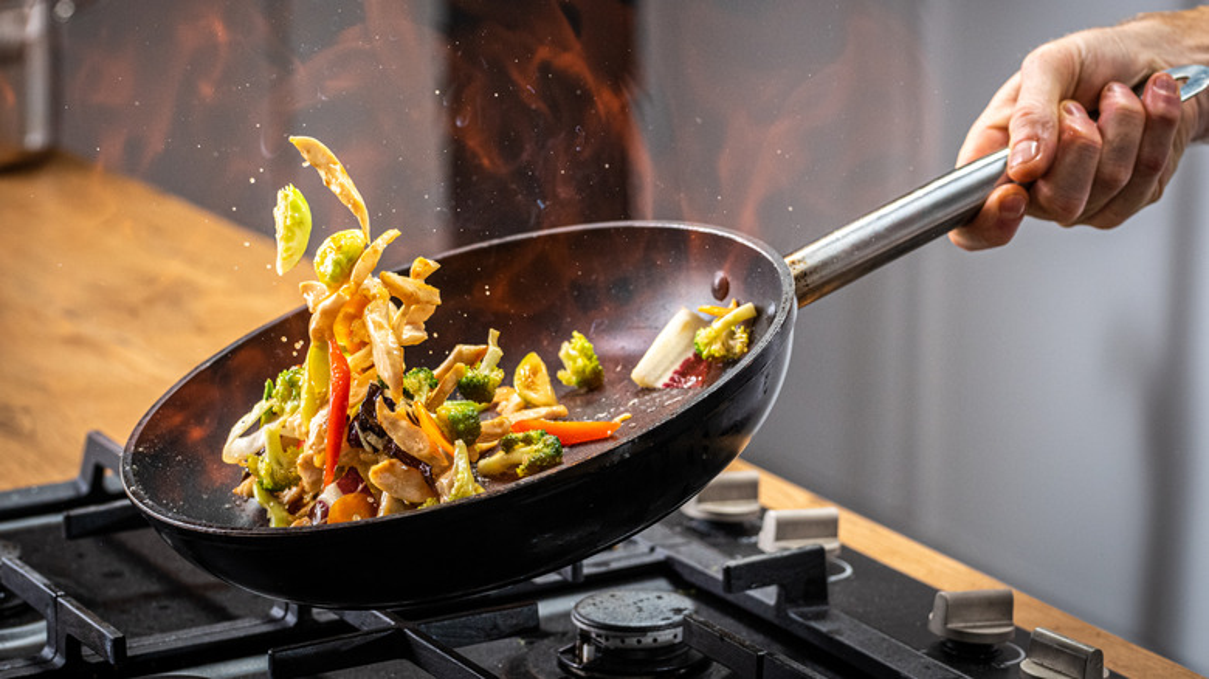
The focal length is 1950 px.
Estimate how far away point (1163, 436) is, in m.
1.24
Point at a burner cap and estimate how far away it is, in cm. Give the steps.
Pixel: (633, 617)
Opposite edges: (571, 617), (692, 611)
Apparent size = √((692 - 571)² + (617 - 611)²) = 121 px
Physical size ≈ 5.4 cm
Distance from the camera = focal length · physical size / apparent size = 1950 · 5.4 / 121 = 87.0 cm
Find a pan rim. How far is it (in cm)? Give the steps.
Pixel: (465, 504)
Opposite edges: (140, 509), (791, 276)
Apparent size = √((791 - 140)² + (509 - 276)²) = 691 px
Physical size ≈ 27.1 cm
Distance from the camera = focal length · physical size / apparent size = 1950 · 27.1 / 691 = 76.5 cm
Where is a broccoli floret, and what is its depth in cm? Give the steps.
Pixel: (523, 454)
Opposite edges: (479, 467), (561, 444)
Apparent size = √((561 - 479)² + (467 - 444)²) = 85 px
Physical size ≈ 3.6 cm
Distance from the camera = focal length · physical size / apparent size = 1950 · 3.6 / 85 = 82.6 cm
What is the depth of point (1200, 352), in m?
1.21
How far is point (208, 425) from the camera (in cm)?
87.9
